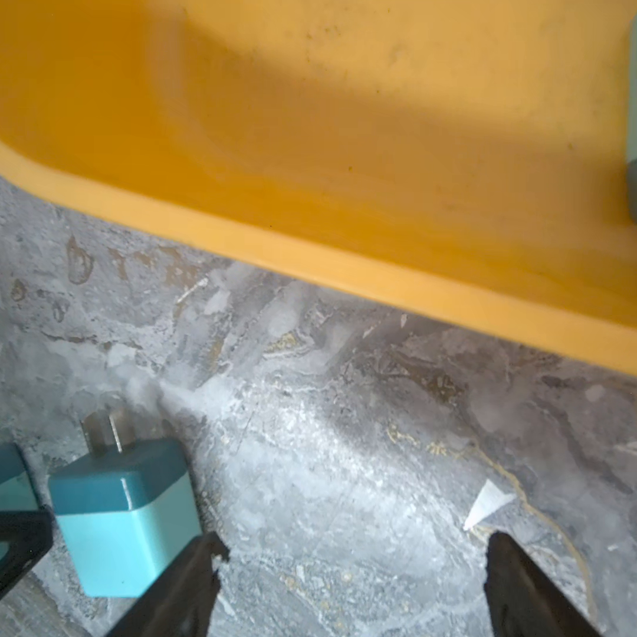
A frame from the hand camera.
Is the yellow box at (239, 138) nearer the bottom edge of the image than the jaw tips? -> no
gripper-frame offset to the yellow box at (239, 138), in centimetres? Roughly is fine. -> 4 centimetres left, 8 centimetres up and 8 centimetres forward
